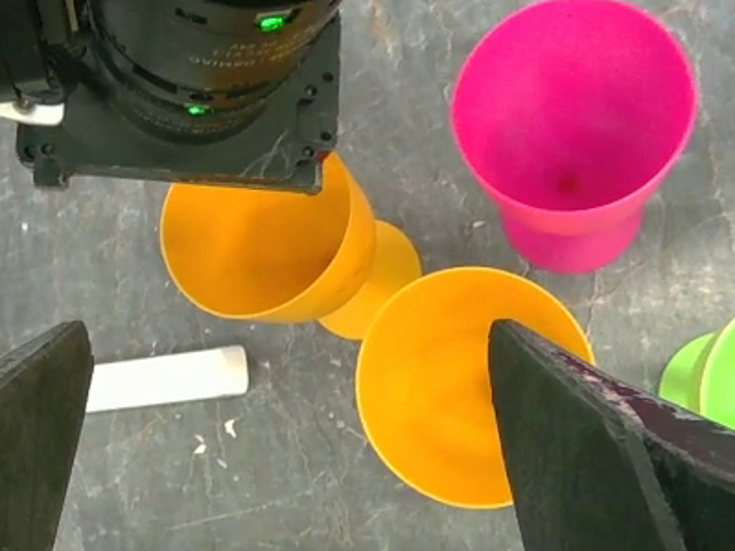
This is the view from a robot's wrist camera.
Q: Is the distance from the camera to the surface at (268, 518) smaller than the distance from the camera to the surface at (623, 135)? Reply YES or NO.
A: NO.
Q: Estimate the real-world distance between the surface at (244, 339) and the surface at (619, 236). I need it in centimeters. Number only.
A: 23.1
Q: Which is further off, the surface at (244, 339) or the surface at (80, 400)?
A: surface at (244, 339)
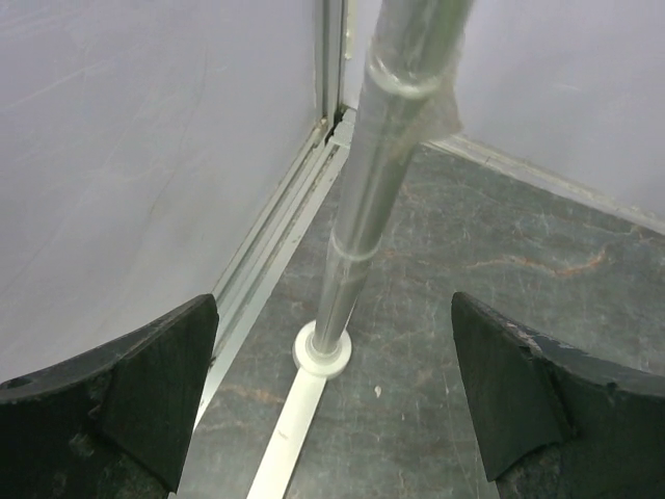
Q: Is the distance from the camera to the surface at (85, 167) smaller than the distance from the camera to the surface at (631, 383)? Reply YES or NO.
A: NO.
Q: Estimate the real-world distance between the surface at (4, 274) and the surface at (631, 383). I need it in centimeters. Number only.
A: 29.1
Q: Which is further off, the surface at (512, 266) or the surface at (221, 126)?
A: surface at (512, 266)
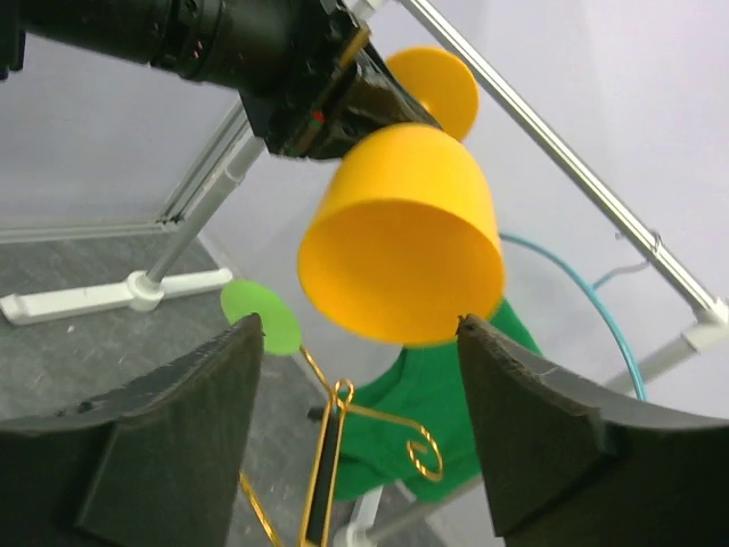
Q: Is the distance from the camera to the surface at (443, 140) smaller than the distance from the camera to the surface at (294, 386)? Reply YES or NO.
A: YES.
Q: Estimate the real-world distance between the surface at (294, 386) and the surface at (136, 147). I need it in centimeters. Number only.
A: 47.7
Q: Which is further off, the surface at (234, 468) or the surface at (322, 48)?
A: surface at (322, 48)
